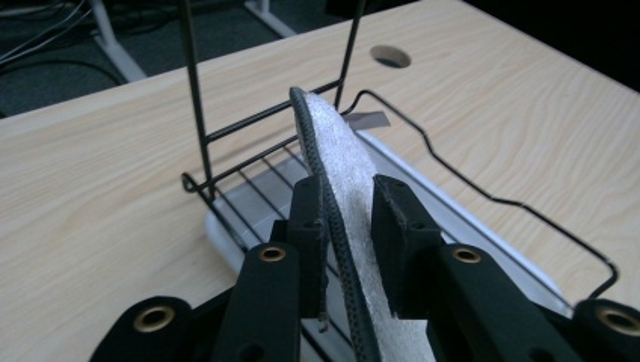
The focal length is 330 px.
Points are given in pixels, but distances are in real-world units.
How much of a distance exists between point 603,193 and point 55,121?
0.46m

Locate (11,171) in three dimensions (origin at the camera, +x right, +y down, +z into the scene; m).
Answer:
(-0.201, -0.007, 0.212)

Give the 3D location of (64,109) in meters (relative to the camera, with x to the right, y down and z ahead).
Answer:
(-0.199, -0.056, 0.252)

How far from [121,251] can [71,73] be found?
1.48m

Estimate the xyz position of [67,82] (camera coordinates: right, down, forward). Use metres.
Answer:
(-0.976, -0.382, 1.252)

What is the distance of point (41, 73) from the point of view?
126.2 centimetres

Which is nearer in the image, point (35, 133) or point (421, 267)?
point (421, 267)

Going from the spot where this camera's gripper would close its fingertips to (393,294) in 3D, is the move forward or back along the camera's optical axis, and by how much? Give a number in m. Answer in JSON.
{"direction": "back", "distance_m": 0.032}

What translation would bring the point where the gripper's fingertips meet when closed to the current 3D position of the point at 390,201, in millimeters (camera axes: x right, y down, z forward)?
(9, -2, -27)

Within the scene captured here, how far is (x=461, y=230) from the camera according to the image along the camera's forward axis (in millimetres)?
208

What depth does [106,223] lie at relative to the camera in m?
0.20

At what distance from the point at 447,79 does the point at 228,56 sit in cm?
24.0

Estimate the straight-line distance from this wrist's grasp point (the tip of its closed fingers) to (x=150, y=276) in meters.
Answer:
0.14

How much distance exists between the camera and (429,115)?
0.32 meters

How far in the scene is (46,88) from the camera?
1214mm

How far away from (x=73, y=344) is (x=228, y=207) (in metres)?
0.10

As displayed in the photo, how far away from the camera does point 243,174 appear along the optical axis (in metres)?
0.20

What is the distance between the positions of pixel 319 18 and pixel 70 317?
201.6cm

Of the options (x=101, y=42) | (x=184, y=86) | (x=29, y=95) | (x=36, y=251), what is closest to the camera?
(x=36, y=251)

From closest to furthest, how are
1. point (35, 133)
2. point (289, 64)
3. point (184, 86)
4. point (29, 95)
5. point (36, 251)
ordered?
point (36, 251) < point (35, 133) < point (184, 86) < point (289, 64) < point (29, 95)

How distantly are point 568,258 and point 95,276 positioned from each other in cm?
31.3

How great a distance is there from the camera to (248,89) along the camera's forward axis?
302 mm

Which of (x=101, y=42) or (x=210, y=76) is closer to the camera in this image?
(x=210, y=76)

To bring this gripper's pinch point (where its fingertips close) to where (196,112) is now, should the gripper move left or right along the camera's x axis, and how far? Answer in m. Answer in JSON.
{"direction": "left", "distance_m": 0.068}

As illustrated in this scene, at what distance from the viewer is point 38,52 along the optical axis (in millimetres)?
1331

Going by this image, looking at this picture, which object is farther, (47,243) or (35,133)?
(35,133)

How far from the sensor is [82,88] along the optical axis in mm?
1242
